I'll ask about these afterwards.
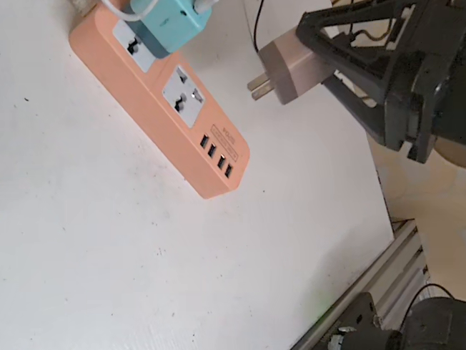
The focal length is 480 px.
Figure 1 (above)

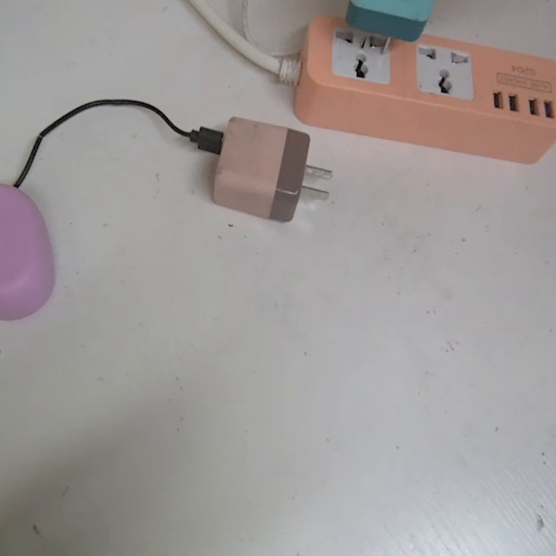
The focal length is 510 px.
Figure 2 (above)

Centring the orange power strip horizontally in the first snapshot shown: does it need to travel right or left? right
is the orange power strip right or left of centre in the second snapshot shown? right
